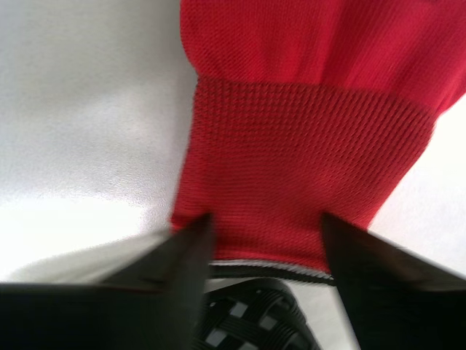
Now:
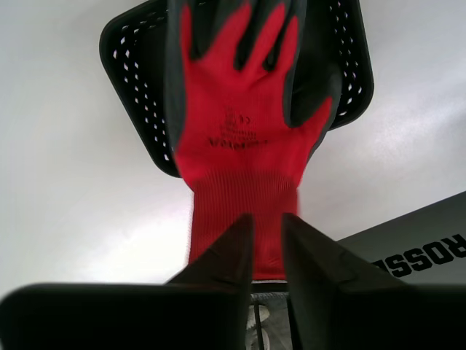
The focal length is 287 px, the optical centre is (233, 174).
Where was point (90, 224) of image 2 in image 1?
out of view
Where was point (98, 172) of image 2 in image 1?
out of view
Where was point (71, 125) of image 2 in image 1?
out of view
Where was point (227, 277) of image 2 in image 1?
on the gripper
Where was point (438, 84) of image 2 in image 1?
out of view
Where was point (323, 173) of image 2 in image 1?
out of view
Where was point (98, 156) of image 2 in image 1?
out of view
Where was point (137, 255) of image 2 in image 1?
out of view
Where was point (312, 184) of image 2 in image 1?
out of view
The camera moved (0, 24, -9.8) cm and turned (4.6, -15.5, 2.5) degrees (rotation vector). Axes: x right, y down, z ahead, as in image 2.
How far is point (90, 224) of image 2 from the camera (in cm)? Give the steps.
Same point in image 1: out of view, so can't triangulate
Depth by eye ≈ 34.8 cm
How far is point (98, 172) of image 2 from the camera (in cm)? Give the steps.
Same point in image 1: out of view, so can't triangulate
Depth by eye ≈ 31.3 cm
